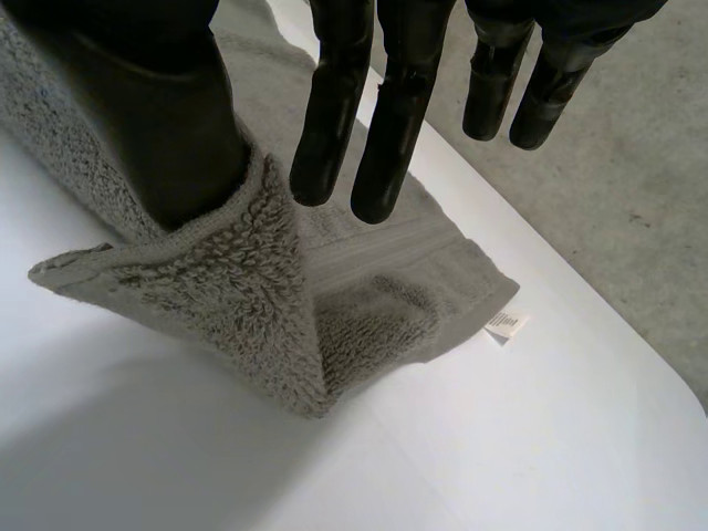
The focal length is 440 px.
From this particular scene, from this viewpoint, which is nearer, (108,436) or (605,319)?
(108,436)

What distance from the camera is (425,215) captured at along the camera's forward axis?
1.346 feet

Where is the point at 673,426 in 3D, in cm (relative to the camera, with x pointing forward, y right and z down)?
(46.5, 34.8, 17.7)

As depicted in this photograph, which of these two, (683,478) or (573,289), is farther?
(573,289)

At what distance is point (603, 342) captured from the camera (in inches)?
19.67

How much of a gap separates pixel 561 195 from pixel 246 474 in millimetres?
619

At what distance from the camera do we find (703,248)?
567 mm

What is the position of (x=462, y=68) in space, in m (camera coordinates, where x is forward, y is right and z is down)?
(0.673, 0.175, -0.301)

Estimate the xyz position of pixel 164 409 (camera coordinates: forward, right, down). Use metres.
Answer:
(0.161, -0.069, 0.055)

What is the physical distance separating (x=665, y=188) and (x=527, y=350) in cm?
38.5

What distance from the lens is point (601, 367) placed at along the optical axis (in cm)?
44.2

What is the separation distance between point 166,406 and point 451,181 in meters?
0.48

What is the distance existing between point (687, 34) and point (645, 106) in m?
0.09

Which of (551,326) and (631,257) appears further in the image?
(631,257)

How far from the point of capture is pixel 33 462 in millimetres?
132

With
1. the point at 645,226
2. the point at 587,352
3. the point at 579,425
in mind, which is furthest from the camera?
the point at 645,226

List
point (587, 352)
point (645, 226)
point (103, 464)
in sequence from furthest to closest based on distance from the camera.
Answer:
point (645, 226)
point (587, 352)
point (103, 464)

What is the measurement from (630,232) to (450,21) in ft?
1.34

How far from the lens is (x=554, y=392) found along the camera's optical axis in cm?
34.5

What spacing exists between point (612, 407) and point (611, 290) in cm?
29.3

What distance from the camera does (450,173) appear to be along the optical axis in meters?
0.59

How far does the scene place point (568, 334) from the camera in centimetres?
44.4

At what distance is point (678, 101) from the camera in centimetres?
54.7
